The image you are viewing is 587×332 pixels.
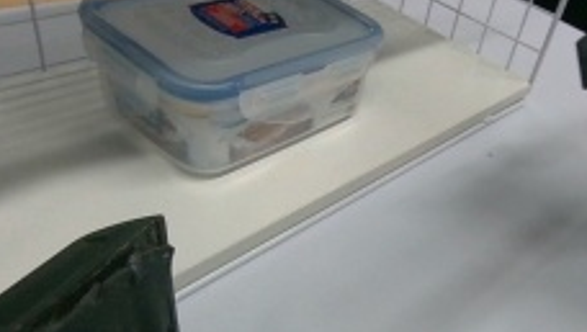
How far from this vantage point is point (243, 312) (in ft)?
0.724

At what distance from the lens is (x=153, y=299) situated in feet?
0.272

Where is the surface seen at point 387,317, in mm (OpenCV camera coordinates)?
(39, 63, 224)

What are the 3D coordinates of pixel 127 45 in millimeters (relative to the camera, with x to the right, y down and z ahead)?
(-65, -48, 245)

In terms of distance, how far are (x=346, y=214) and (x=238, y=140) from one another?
0.063 m

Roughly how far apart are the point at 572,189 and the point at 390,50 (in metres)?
0.156

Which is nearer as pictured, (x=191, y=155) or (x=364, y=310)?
(x=364, y=310)

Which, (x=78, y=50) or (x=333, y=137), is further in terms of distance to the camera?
(x=78, y=50)

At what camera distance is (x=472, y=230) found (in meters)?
0.271

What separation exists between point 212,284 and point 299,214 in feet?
0.167

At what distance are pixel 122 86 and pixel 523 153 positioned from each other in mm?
230

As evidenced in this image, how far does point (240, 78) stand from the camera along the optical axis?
0.766 feet

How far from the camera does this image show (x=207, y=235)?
234mm

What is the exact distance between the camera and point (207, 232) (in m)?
0.235

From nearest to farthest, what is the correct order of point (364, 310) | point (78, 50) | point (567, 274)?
1. point (364, 310)
2. point (567, 274)
3. point (78, 50)

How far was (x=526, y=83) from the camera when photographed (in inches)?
14.81

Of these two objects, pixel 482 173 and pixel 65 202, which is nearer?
pixel 65 202

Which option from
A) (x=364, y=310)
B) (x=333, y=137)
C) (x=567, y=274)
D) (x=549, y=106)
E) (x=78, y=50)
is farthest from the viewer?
(x=549, y=106)

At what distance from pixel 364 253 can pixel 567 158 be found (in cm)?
17.0

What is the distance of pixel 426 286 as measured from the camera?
0.240 m

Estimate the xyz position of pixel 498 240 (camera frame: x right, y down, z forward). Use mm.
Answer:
(103, 37, 267)

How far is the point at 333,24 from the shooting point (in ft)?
0.927

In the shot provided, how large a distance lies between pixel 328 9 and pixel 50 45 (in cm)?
14.4
